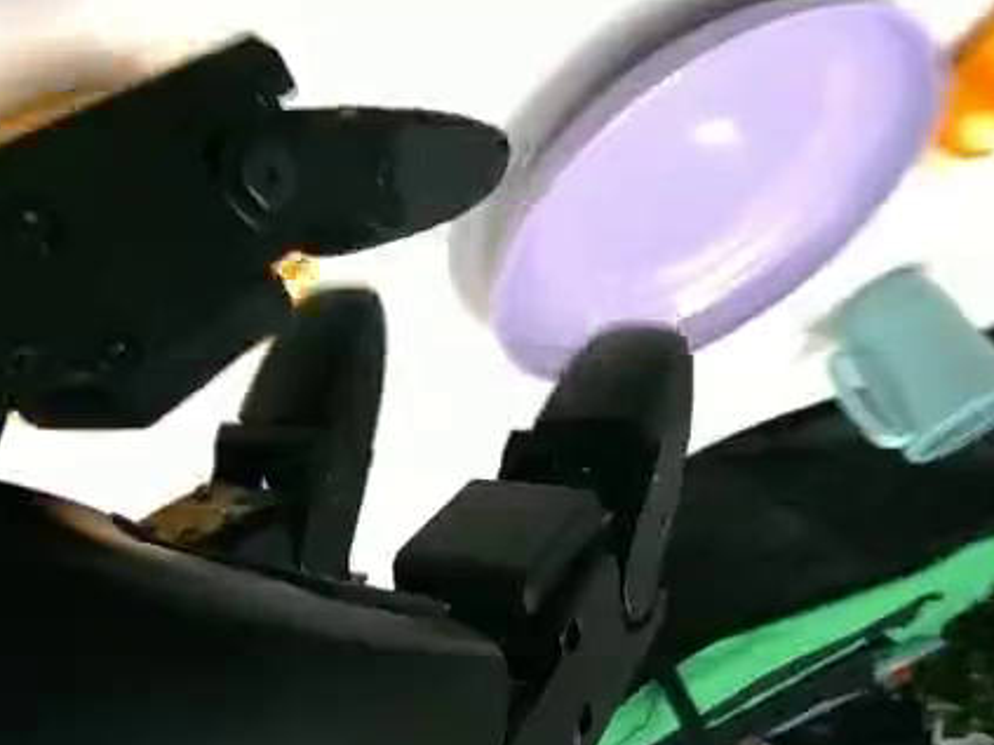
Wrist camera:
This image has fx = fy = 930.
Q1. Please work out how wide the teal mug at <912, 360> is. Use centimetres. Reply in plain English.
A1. To grasp the teal mug at <912, 360>, the gripper must open about 11.8 cm.

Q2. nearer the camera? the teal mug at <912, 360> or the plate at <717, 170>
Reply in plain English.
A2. Looking at the teal mug at <912, 360> and the plate at <717, 170>, the camera sits closer to the plate.

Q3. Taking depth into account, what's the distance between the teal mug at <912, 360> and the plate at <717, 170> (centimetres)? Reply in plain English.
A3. In the real scene, the teal mug at <912, 360> and the plate at <717, 170> are separated by 22.7 cm, point to point.

